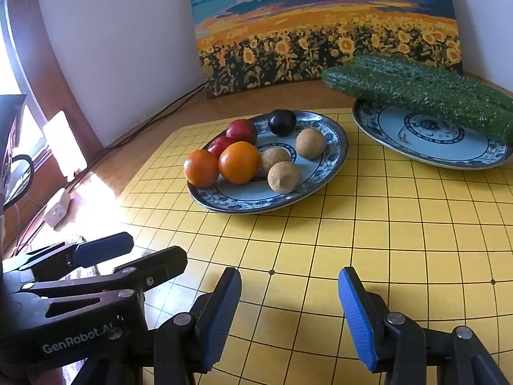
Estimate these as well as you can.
Q1. Picture-wise, does getting the small brown round fruit seen at 285,175 to the sunflower painting require moving it down or up?
A1. Up.

Q2. Seen from the camera, does the oval blue-patterned plate seen at 224,197 have to move closer or farther to get over to the sunflower painting?
A2. Farther.

Q3. Looking at the gripper camera image, is the small brown round fruit seen at 285,175 narrower than 4 cm? Answer yes or no.
A3. Yes.

Q4. If a person carried the sunflower painting to the small brown round fruit seen at 285,175, would they be moving it farther from the camera or closer to the camera?
A4. Closer.

Q5. is the oval blue-patterned plate seen at 224,197 down or up from the sunflower painting in the frame
A5. Down.

